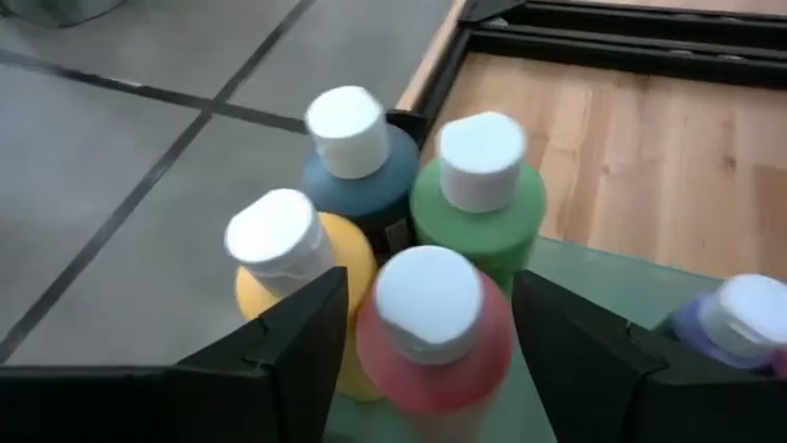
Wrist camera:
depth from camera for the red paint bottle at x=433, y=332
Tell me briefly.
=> 9.7 centimeters from the camera.
